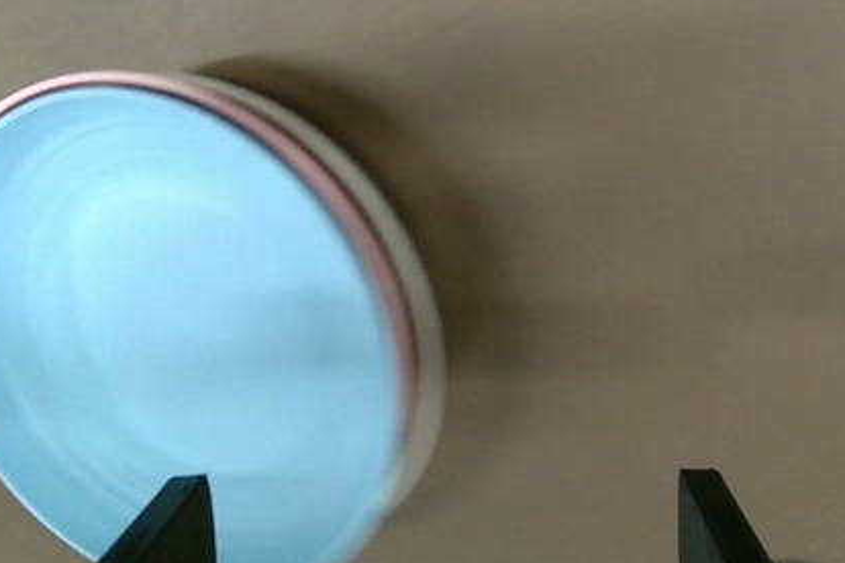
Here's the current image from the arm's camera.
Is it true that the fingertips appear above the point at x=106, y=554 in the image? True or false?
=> true
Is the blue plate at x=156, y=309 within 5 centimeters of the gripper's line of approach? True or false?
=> false
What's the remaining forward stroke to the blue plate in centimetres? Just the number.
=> 14.0
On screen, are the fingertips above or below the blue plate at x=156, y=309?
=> below
